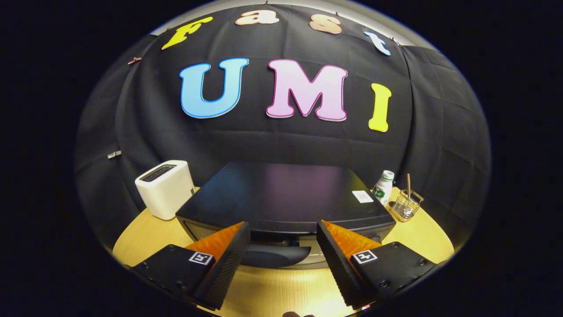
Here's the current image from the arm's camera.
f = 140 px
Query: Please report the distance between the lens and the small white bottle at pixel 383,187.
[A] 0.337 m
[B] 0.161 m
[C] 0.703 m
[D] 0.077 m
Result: [A] 0.337 m
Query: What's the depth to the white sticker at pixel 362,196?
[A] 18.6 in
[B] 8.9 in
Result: [B] 8.9 in
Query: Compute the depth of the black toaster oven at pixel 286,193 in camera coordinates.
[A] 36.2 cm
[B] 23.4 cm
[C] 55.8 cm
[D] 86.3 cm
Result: [B] 23.4 cm
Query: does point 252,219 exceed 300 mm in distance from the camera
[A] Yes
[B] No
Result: [B] No
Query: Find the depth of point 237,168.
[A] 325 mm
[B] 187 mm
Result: [A] 325 mm
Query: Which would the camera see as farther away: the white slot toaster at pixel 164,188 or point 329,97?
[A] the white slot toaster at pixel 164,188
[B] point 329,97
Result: [B] point 329,97
